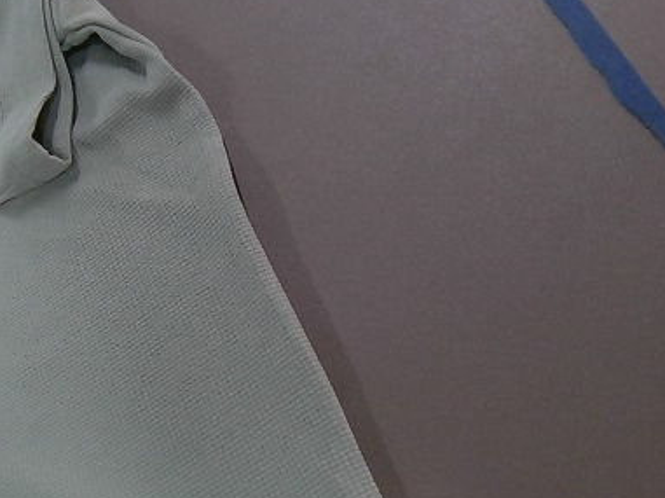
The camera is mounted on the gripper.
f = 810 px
Question: Estimate the true distance between the spot at (473, 332) and the spot at (615, 329). I need it in millimeters. Tell me briefly.
Answer: The spot at (473, 332) and the spot at (615, 329) sit about 43 mm from each other.

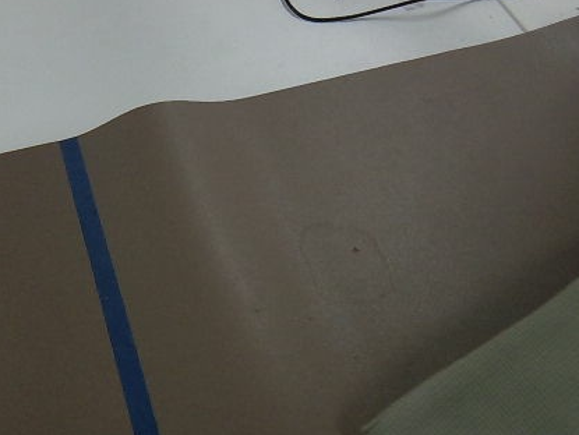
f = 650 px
Question: Estimate the true distance between the spot at (25, 255) and the spot at (293, 142). I need it in millimeters. Tell me briefly.
Answer: The spot at (25, 255) and the spot at (293, 142) sit about 153 mm from each other.

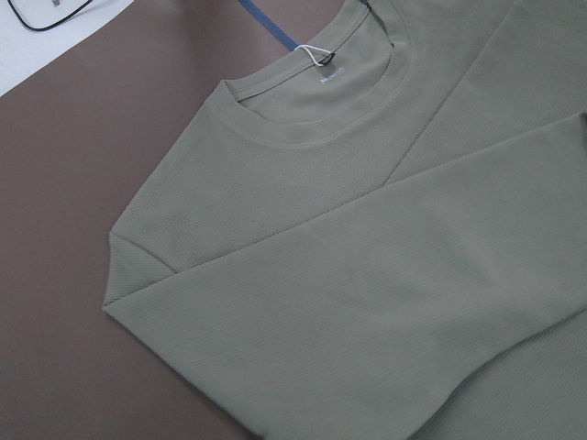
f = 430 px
Question: Estimate the true distance between the spot at (454, 38) and the spot at (222, 208). I need it in millimeters. Tell me briefly.
Answer: The spot at (454, 38) and the spot at (222, 208) sit about 263 mm from each other.

